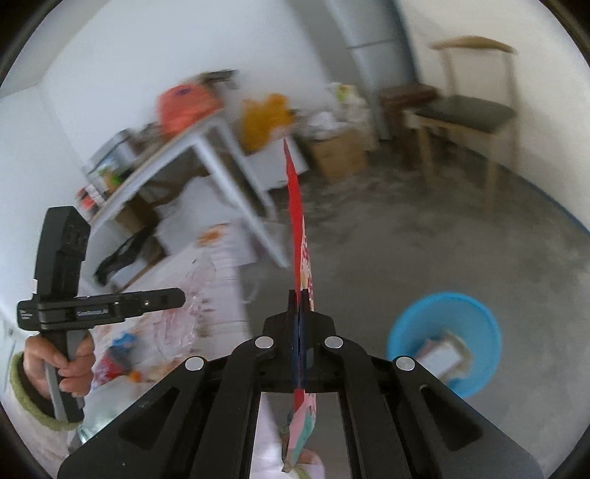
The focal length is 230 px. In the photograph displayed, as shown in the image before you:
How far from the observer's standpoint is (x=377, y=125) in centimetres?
141.8

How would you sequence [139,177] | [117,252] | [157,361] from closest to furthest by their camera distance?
[157,361] < [139,177] < [117,252]

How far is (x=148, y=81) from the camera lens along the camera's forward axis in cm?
116.3

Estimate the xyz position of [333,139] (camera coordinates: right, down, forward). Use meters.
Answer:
(0.190, -0.605, 1.206)

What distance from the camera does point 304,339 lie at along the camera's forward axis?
0.082m

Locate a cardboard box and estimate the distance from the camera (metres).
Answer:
[339, 150], 1.250 metres

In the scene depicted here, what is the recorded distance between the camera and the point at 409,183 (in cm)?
109.2

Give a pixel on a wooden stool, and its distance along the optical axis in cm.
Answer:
(405, 95), 86.0 cm

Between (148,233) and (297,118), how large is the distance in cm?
131.5

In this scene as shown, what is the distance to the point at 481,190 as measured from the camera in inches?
32.88

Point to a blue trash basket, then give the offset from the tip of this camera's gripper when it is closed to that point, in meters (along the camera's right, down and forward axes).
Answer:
(409, 324), offset (0.243, 0.146, 0.315)

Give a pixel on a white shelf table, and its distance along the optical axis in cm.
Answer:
(206,147), 64.6 cm

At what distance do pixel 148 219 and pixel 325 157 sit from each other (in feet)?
4.888

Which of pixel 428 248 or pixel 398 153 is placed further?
pixel 398 153

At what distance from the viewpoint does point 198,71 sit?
1284mm

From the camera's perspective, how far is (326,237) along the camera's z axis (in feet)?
3.534

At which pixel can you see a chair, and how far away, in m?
[468, 110], 0.598 m

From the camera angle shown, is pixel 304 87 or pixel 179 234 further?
pixel 304 87

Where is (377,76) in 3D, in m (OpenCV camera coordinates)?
(0.508, -1.120, 1.149)

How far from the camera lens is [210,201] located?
1.282m

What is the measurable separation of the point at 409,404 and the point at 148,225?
1.501 m

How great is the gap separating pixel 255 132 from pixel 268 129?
4.04 inches
